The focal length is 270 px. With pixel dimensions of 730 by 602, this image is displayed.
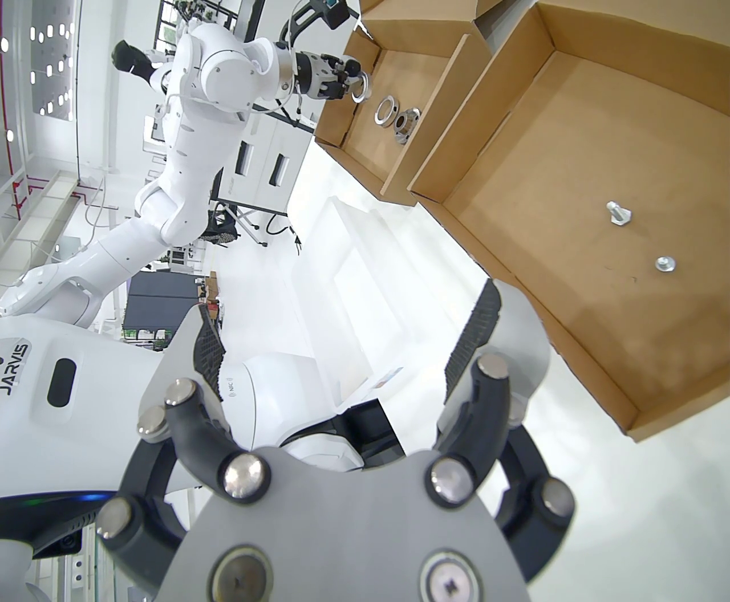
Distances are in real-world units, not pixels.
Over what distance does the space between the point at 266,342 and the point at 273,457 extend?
9.106 feet

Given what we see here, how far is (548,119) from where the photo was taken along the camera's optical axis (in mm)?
273

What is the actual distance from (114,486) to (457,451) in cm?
47.2

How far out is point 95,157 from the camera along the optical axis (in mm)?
5014

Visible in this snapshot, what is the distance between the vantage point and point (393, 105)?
1.534 ft

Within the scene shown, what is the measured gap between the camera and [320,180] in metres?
0.691

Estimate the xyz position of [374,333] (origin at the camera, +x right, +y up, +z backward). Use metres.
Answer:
(0.040, -0.073, -0.485)

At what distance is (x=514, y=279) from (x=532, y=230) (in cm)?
5.7

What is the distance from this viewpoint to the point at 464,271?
35.2 cm

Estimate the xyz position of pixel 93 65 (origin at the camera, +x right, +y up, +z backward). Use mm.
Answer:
(-4292, 3804, -4116)

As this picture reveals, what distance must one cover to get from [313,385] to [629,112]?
0.583m

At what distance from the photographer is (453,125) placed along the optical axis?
11.70 inches

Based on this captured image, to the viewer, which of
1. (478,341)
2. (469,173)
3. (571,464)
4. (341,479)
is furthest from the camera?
(469,173)

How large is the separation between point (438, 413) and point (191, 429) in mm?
363

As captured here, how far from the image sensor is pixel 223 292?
409.6cm

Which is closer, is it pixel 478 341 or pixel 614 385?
pixel 478 341

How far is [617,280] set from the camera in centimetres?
22.0

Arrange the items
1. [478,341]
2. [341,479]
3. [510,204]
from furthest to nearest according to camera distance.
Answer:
[510,204] > [478,341] > [341,479]

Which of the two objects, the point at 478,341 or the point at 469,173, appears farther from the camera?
the point at 469,173

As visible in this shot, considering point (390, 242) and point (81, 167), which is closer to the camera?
point (390, 242)

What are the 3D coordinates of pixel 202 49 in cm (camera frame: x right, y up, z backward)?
(-19.1, 31.2, -33.0)

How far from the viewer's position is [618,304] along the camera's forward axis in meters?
0.218

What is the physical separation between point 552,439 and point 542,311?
12.7 cm
